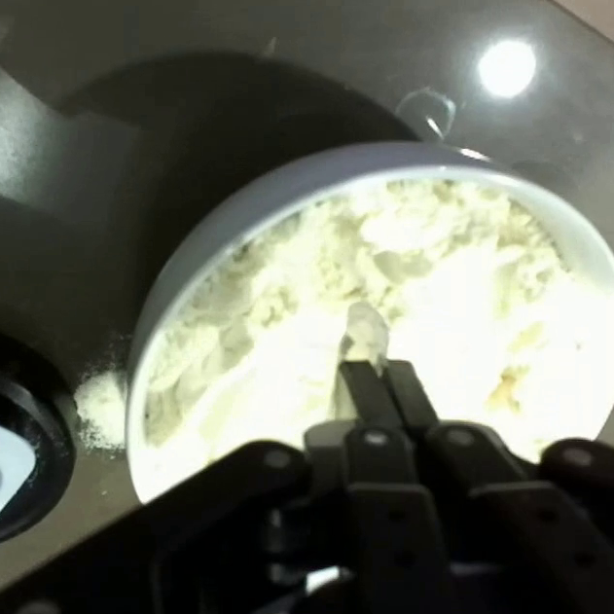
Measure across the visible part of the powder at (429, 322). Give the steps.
True size ≈ 12.8 cm
Opposite edges: (162, 340), (578, 313)
Apparent size = sqrt((578 - 162)^2 + (340 - 313)^2) = 417 px
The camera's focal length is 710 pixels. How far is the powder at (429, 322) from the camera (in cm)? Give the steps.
Distance = focal length * true size / apparent size = 710 * 12.8 / 417 = 21.8 cm
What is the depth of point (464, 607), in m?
0.09
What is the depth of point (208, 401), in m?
0.21
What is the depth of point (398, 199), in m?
0.19
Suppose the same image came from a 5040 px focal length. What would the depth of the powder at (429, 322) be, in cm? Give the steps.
Distance = focal length * true size / apparent size = 5040 * 12.8 / 417 = 154.7 cm
